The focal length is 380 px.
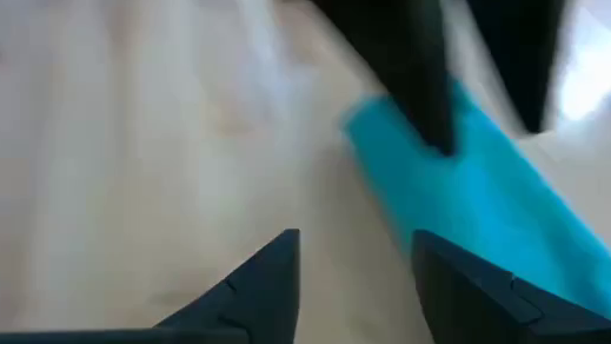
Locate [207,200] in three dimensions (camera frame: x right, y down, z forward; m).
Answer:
(-0.054, 0.016, 0.216)

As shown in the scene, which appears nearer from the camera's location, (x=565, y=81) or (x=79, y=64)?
(x=565, y=81)

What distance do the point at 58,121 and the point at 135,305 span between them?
0.490 feet

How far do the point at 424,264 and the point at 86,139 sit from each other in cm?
23.3

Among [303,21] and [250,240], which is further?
[303,21]

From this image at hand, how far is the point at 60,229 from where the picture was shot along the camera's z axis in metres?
0.211

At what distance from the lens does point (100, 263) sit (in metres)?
0.196

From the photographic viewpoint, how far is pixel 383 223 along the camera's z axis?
0.200 meters

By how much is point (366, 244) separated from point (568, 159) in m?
0.135

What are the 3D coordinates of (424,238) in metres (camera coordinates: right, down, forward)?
(0.031, 0.017, 0.098)

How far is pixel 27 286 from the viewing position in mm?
191

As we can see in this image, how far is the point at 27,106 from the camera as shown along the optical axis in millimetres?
272

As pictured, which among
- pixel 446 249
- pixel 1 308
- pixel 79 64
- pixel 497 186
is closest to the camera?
pixel 446 249

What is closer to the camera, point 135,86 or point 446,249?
point 446,249

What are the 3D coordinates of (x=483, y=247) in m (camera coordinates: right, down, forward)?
(0.072, 0.031, 0.150)

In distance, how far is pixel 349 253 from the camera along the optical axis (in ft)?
0.627

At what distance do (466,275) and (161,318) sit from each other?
150 mm

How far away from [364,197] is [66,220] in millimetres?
162

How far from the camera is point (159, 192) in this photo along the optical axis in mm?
221

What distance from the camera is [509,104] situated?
0.526 ft

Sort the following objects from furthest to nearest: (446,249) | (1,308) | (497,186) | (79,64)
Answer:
(79,64), (1,308), (497,186), (446,249)

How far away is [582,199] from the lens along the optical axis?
0.660 ft
